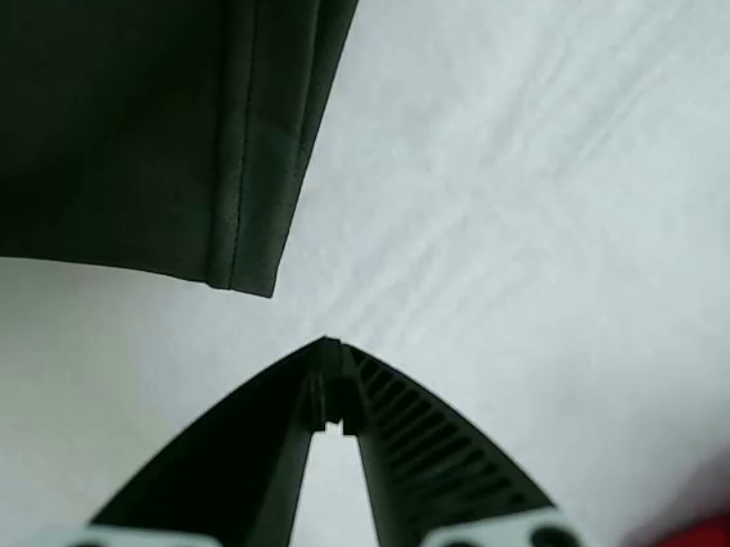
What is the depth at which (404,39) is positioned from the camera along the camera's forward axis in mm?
138

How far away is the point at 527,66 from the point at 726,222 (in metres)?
0.07

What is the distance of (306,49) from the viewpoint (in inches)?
5.03

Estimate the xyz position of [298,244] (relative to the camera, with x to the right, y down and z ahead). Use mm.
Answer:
(-19, -8, 165)

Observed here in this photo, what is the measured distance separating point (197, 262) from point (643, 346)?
137mm

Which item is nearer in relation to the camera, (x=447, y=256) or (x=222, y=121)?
(x=222, y=121)

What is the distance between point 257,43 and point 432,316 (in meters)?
0.09

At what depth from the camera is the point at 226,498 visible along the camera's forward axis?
84 millimetres

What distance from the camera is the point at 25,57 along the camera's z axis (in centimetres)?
13.0

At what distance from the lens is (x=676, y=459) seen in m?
0.21

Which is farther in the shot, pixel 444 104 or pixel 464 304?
pixel 464 304

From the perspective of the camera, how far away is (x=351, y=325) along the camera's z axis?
0.585 ft

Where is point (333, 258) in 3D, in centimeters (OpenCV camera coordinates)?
(-0.9, -0.4, 16.7)

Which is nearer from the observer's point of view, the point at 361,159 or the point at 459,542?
the point at 459,542

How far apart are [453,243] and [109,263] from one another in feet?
0.30

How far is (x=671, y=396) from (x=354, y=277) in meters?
0.11

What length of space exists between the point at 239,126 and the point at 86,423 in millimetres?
123

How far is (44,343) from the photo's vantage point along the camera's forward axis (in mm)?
182

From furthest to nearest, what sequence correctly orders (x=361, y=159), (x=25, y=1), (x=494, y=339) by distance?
(x=494, y=339) → (x=361, y=159) → (x=25, y=1)

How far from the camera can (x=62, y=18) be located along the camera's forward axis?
0.414ft

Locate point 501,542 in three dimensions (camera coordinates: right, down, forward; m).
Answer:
(0.018, 0.035, 0.075)

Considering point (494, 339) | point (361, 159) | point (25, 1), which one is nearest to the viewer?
point (25, 1)

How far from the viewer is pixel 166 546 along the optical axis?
0.242 ft
